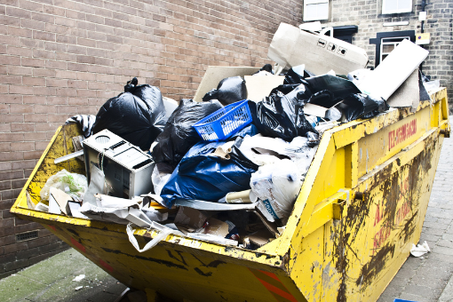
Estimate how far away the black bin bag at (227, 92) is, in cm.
321.9
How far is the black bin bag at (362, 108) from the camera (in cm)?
254.1
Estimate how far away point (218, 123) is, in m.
2.439
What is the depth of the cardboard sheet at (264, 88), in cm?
312.3
